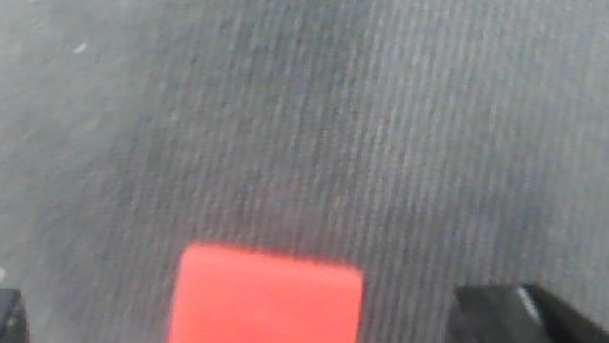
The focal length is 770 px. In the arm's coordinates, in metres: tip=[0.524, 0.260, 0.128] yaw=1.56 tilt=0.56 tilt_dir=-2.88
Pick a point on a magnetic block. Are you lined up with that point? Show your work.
Magnetic block: at (264, 326)
Spot straight below the gripper: (244, 308)
Offset right in the picture ≈ 0.003 m
Offset up in the picture ≈ -0.003 m
Picture right, in the arm's axes = (cos(yaw), sin(yaw)) = (cos(1.56), sin(1.56)) = (0.011, 1.000)
Picture up, in the arm's axes = (-sin(yaw), cos(yaw)) = (-1.000, 0.011)
Move = offset right × picture right + offset up × picture up = 0.003 × (0.011, 1.000) + (-0.003) × (-1.000, 0.011) = (0.003, 0.003) m
Target = tip + move = (0.524, 0.260) + (0.003, 0.003) = (0.527, 0.263) m
Length of the move = √(0.003² + 0.003²) = 0.004 m
Lined up (within 0.02 m)? 0.004 < 0.02, so yes
